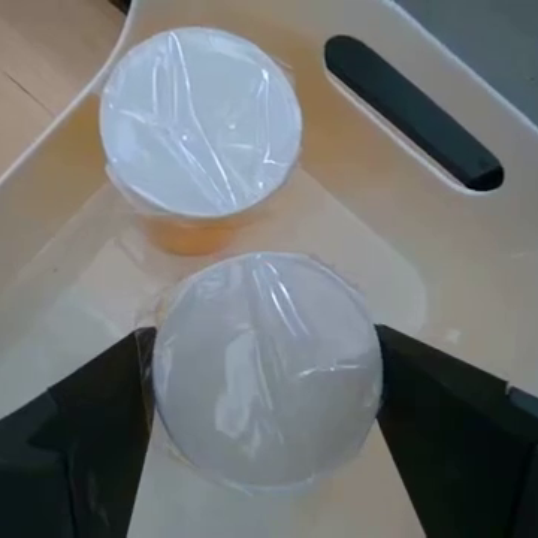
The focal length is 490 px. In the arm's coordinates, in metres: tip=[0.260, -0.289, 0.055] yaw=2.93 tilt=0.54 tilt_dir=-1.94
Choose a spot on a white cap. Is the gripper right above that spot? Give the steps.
White cap: at (199, 114)
Where the gripper would land: (268, 349)
Offset right in the picture ≈ -0.017 m
Offset up in the picture ≈ 0.049 m
Picture right, in the arm's axes = (cos(yaw), sin(yaw)) = (cos(2.93), sin(2.93)) = (-0.978, 0.210)
Picture up, in the arm's axes = (-sin(yaw), cos(yaw)) = (-0.210, -0.978)
Move = offset right * picture right + offset up * picture up = -0.017 * (-0.978, 0.210) + 0.049 * (-0.210, -0.978) = (0.006, -0.051) m
New position = tip + move = (0.260, -0.289) + (0.006, -0.051) = (0.266, -0.340) m
Distance to move = sqrt(0.006^2 + (-0.051)^2) = 0.051 m
Lined up (within 0.02 m)? 0.051 >= 0.02, so no
